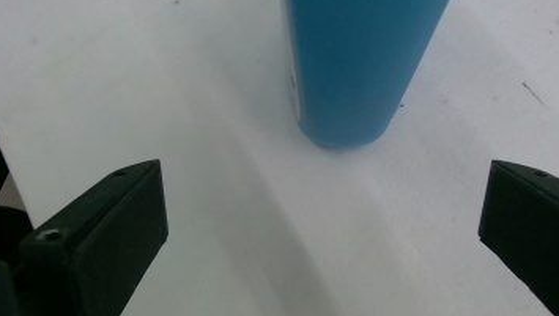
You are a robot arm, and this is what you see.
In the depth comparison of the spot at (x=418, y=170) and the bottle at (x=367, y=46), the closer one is the bottle at (x=367, y=46).
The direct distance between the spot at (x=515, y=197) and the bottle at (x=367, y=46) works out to 2.1 inches.
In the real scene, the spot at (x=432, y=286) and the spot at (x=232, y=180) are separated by 4.0 inches, point to point.
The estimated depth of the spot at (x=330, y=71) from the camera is 4.0 inches.
